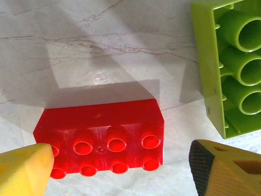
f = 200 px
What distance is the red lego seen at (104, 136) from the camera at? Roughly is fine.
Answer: 95 mm
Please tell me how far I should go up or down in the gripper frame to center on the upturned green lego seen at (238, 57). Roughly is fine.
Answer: up 45 mm
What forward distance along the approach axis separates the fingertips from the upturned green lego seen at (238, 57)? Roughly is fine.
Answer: 7 mm
